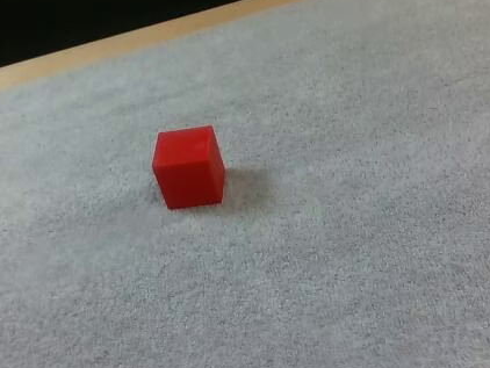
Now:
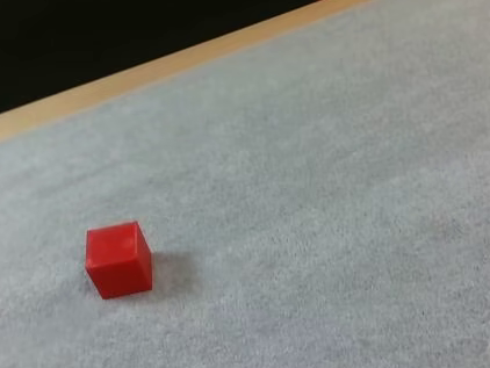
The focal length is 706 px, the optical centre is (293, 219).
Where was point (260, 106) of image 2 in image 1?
[359, 37]
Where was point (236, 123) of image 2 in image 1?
[331, 52]
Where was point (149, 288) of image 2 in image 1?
[218, 201]
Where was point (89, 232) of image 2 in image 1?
[161, 134]
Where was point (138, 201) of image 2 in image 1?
[218, 121]
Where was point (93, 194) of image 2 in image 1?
[172, 113]
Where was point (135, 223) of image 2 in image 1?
[210, 127]
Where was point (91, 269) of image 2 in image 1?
[157, 170]
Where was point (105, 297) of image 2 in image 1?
[170, 207]
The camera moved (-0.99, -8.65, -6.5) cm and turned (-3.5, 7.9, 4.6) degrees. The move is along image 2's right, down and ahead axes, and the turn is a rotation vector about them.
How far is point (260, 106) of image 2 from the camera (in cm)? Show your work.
Match in image 1: (359, 37)
Lens distortion: small
Without the rotation = (359, 37) rotated by (3.5, -7.9, -4.6) degrees = (245, -10)
Disparity in y = -10 − 106 = -116 px
Pixels from centre = -10 − 219 = -229 px
Depth = (focal length × move down − pixels from centre × move ahead) / disparity = (706 × (-8.65) − (-229) × (-6.5)) / (-116) = (-6106.9 − 1488.5) / (-116) = -7595.4 / (-116) = 65.5 cm
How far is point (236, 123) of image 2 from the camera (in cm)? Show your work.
Match in image 1: (331, 52)
Lens distortion: small
Without the rotation = (331, 52) rotated by (3.5, -7.9, -4.6) degrees = (218, 6)
Disparity in y = 6 − 123 = -117 px
Pixels from centre = 6 − 219 = -213 px
Depth = (focal length × move down − pixels from centre × move ahead) / disparity = (706 × (-8.65) − (-213) × (-6.5)) / (-117) = (-6106.9 − 1384.5) / (-117) = -7491.4 / (-117) = 64.0 cm
